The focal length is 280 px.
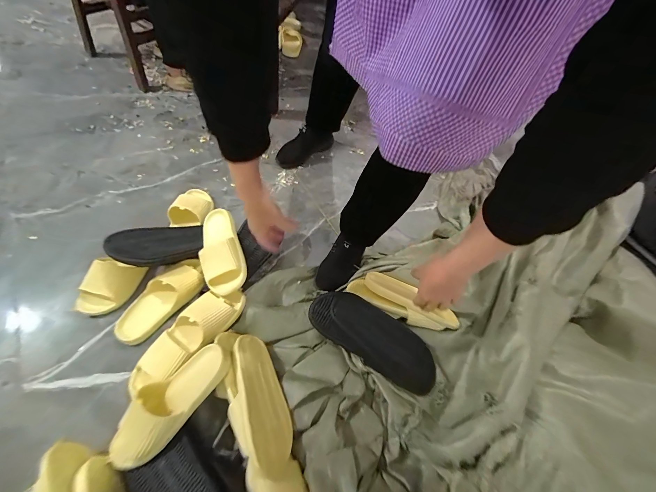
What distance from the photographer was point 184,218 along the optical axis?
2.643 feet

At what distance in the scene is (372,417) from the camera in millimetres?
624

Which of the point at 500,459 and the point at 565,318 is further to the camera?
the point at 565,318

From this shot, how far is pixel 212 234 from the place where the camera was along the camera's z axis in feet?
2.386

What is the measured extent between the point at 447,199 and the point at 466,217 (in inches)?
5.51

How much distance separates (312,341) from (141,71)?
50.40 inches

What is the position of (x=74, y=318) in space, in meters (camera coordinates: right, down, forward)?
(-0.619, 0.177, 0.683)

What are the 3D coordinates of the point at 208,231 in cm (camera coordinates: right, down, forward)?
(-31.5, -3.7, 73.7)

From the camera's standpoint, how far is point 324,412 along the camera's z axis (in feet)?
1.948

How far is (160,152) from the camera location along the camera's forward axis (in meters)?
0.989

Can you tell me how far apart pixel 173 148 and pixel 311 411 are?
968mm

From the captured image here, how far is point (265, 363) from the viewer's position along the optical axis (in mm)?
620

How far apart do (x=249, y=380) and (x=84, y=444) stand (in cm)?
30.3

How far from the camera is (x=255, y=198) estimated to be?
444 millimetres

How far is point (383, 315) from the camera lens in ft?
2.280

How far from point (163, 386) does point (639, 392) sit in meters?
0.945

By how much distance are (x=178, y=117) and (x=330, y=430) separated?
1.206 meters

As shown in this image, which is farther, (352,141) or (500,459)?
(352,141)

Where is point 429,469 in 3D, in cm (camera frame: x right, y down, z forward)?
(20.1, 44.4, 55.4)

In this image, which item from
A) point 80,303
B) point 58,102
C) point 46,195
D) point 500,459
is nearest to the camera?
point 500,459

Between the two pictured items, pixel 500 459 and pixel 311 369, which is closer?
pixel 500 459

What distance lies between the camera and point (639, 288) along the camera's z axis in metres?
0.611

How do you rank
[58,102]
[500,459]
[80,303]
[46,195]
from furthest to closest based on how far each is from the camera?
[58,102] → [46,195] → [80,303] → [500,459]
